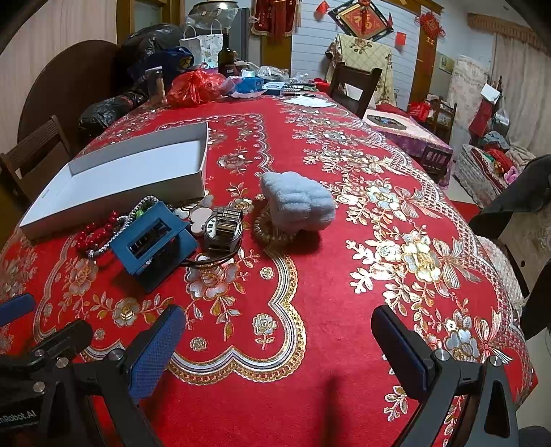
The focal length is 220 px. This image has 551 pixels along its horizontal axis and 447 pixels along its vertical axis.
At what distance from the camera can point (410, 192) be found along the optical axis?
283 millimetres

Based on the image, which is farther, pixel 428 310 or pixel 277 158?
pixel 277 158

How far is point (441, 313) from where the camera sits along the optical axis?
5.72 inches

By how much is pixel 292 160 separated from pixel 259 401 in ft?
0.990

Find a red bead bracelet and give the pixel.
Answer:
(92,233)

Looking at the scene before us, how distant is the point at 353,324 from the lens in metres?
0.145

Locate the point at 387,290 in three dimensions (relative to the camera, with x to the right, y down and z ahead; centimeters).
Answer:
(9.6, 5.5, 16.6)

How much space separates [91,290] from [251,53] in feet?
9.535

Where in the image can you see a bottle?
[227,60]

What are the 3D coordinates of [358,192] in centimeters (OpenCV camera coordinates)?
(10.6, -4.0, 27.0)

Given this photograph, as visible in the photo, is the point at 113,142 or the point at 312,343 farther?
the point at 113,142

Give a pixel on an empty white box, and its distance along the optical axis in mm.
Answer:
(120, 204), 220 mm

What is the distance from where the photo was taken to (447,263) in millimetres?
187

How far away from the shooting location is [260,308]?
0.507ft

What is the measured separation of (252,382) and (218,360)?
0.028 metres

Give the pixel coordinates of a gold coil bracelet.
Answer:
(267, 231)

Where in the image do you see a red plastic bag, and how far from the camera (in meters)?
(195,87), 0.641 meters

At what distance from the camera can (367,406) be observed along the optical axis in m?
0.099

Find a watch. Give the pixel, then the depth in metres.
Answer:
(223, 226), 0.182 metres

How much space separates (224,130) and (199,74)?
1.444ft

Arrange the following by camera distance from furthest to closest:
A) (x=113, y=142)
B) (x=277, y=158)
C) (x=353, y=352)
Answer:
(x=113, y=142), (x=277, y=158), (x=353, y=352)

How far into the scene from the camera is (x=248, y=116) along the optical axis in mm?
516

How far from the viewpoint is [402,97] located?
2.490 m
